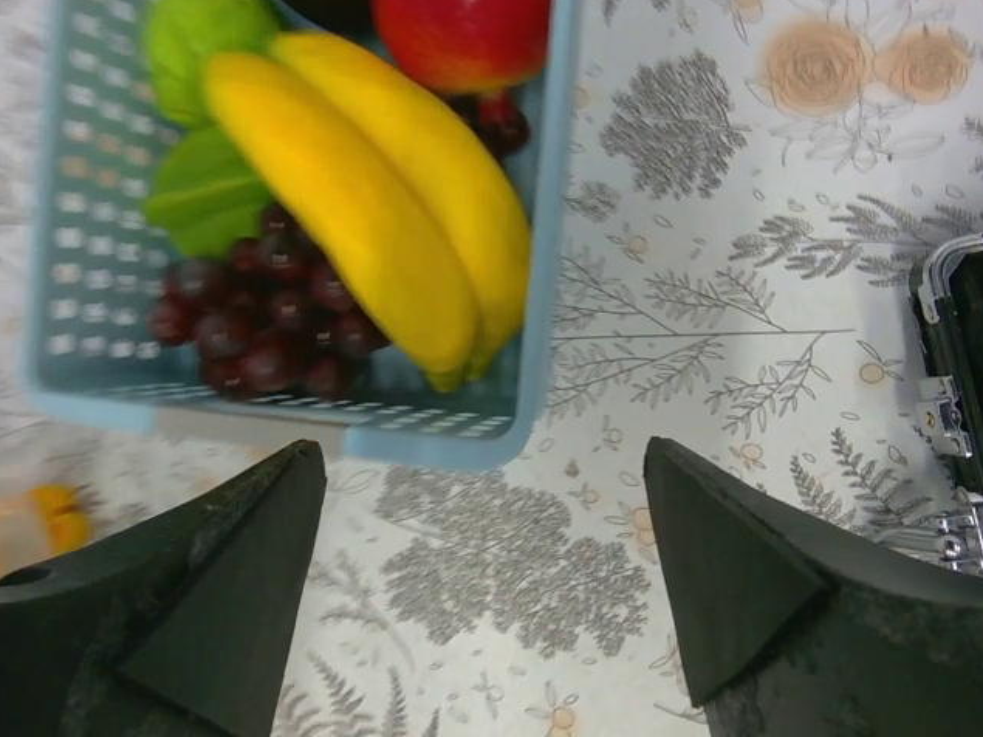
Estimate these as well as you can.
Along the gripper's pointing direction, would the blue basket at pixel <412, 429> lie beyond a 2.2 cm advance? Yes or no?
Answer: Yes.
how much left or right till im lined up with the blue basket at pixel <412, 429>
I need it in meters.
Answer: Something like 0.025 m left.
